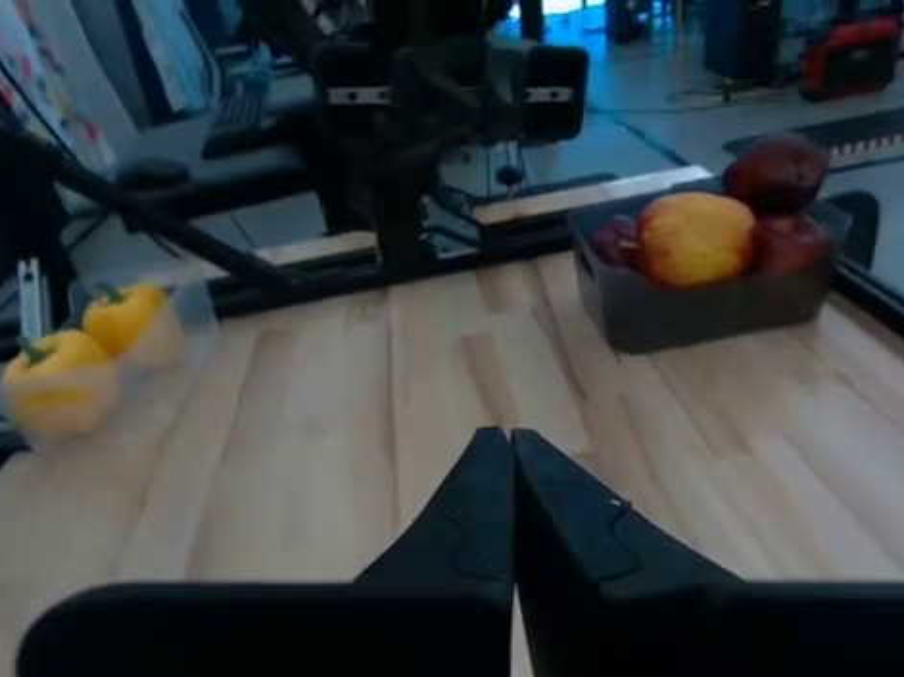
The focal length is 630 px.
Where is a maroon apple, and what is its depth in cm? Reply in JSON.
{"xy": [776, 175], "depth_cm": 48.1}
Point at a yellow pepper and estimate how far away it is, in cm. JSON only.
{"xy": [58, 380], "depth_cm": 47.6}
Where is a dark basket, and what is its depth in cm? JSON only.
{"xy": [647, 317], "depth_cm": 48.2}
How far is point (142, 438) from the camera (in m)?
0.52
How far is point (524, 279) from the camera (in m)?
0.64
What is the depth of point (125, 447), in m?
0.51
